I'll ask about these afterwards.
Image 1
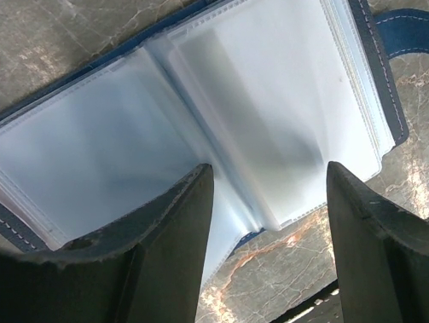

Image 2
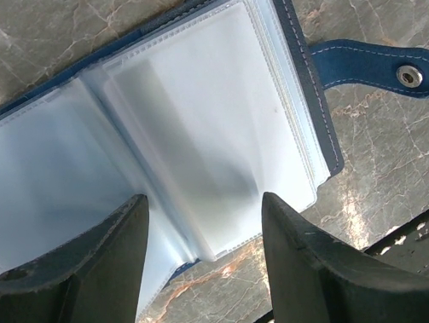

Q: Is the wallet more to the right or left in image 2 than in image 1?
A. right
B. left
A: B. left
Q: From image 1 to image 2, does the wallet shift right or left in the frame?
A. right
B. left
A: B. left
